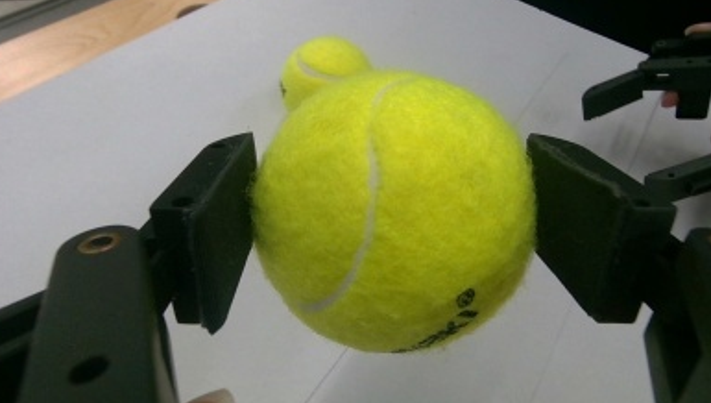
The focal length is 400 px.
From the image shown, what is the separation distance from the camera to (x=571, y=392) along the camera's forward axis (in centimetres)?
21.1

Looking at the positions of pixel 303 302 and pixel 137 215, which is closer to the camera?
pixel 303 302

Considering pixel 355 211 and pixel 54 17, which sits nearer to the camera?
pixel 355 211

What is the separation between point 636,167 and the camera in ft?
1.024

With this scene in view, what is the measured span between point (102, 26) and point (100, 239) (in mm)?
407

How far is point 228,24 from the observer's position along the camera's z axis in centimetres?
36.9

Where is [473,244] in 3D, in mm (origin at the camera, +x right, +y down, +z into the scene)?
(24, 9, 81)

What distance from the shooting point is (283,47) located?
14.00 inches

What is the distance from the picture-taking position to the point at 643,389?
0.216 metres

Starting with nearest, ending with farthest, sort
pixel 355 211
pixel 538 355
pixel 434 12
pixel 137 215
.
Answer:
pixel 355 211, pixel 538 355, pixel 137 215, pixel 434 12

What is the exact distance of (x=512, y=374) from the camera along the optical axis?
8.41 inches

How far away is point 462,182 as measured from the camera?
8.0cm

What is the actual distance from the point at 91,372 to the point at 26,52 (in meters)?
0.424

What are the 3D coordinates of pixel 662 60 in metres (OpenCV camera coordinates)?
(0.212, -0.098, 0.270)

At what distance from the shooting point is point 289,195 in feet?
0.292

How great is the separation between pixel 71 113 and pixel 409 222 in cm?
31.0

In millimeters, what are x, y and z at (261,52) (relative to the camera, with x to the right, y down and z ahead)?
(-82, -130, 348)

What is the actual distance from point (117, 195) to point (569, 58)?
41.1cm

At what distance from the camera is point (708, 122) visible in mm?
353

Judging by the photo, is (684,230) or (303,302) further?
(684,230)

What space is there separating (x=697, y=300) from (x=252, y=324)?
0.194 meters

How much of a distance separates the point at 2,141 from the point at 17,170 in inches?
1.26

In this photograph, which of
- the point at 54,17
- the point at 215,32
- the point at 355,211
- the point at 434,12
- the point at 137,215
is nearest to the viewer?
the point at 355,211
